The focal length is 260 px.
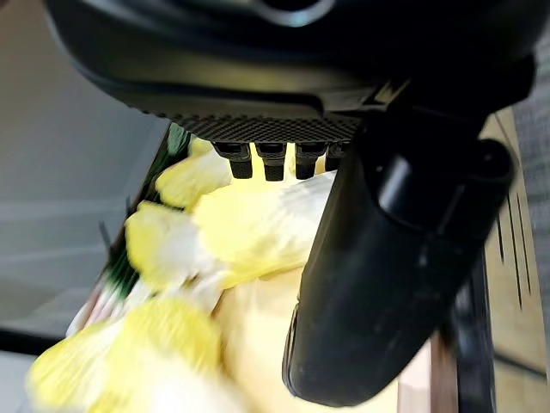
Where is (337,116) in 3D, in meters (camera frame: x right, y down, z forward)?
(0.012, -0.024, 0.063)

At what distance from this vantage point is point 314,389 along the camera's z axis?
0.095m

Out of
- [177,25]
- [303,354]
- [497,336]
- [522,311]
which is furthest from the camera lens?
[522,311]

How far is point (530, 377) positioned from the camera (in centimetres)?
23.5

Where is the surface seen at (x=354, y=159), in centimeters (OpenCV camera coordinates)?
(1.6, -1.3, 6.1)

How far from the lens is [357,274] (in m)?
0.063

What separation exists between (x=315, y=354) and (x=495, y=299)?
0.214m

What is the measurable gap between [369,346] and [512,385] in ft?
0.760

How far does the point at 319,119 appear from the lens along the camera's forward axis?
6.4cm

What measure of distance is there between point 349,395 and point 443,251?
6.7 centimetres

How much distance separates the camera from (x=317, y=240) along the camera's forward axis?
83mm

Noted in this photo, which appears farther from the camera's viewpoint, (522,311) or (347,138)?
(522,311)

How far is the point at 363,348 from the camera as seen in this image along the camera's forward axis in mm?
76

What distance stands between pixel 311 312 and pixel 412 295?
0.029m

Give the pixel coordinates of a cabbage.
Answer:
(250, 224)

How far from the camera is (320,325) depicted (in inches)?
2.98

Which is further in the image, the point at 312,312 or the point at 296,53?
the point at 312,312

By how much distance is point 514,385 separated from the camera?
0.212 metres
